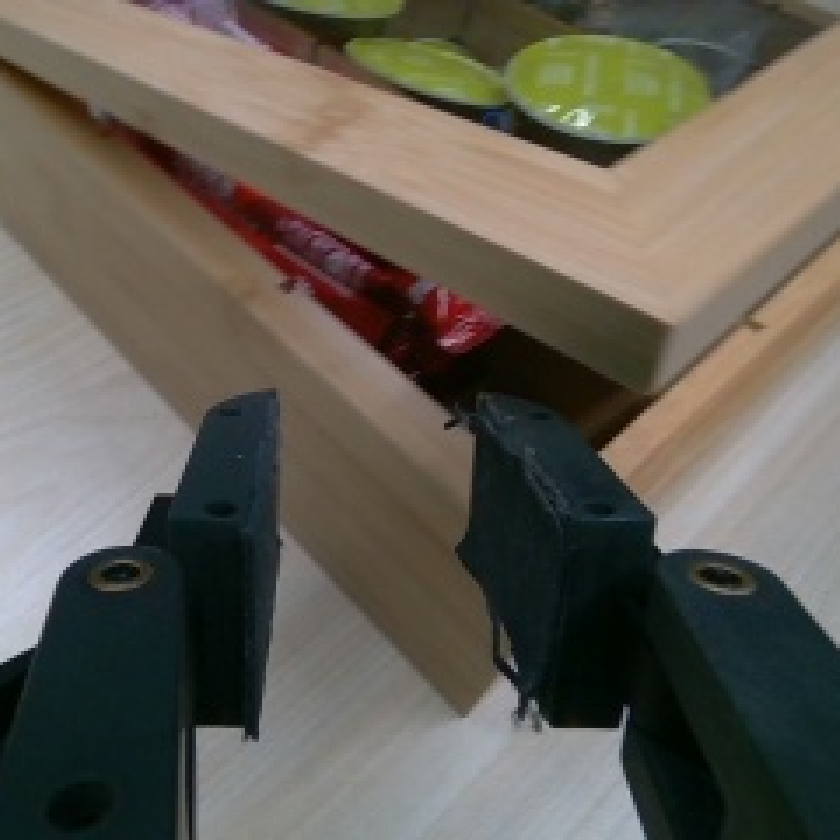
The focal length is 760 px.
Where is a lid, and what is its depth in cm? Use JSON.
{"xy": [607, 89], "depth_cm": 19.9}
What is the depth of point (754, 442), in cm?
23.5
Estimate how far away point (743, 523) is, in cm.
21.8
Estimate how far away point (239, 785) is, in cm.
17.1
